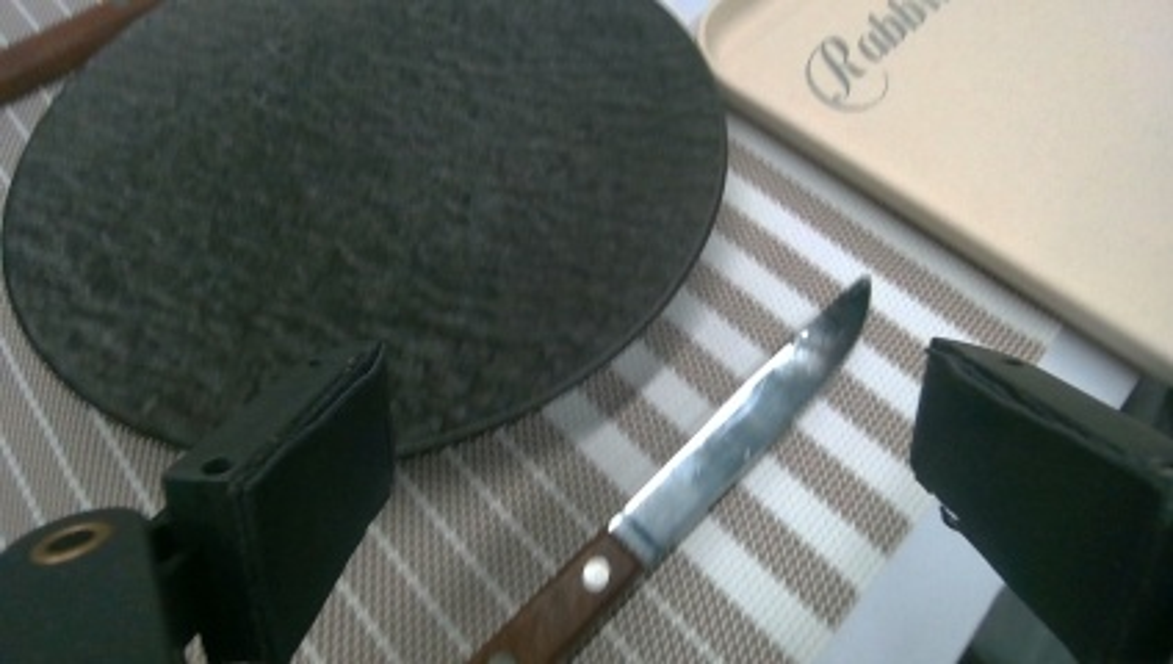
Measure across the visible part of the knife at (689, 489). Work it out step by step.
Real size ≈ 1.5 cm
Edge pixels: (664, 465), (710, 510)
Size in pixels = √((710 - 664)² + (510 - 465)²) = 64 px
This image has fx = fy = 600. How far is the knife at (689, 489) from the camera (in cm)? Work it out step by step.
Depth = focal length × real size / size in pixels = 600 × 1.5 / 64 = 14.1 cm
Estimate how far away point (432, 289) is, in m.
0.17
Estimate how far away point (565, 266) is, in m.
0.17
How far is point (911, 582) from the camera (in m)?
0.14
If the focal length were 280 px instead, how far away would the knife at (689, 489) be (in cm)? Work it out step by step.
Depth = focal length × real size / size in pixels = 280 × 1.5 / 64 = 6.6 cm
